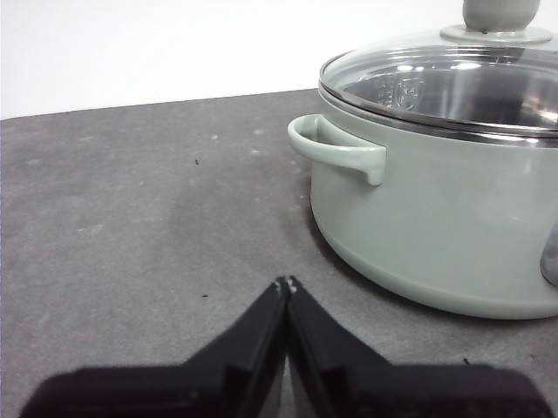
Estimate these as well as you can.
<question>What distance separates the steamer seen at column 435, row 209 from the camera? (Unit: centimeters)</question>
<answer>21.9 cm</answer>
<question>What distance separates the spot at pixel column 36, row 353 from the camera? (Unit: centimeters)</question>
<answer>26.0 cm</answer>
<question>What distance separates the spot at pixel column 162, row 131 from the camera? (Unit: centimeters)</question>
<answer>60.6 cm</answer>
<question>What distance separates the spot at pixel column 329, row 131 from the camera? (Unit: centimeters)</question>
<answer>25.8 cm</answer>
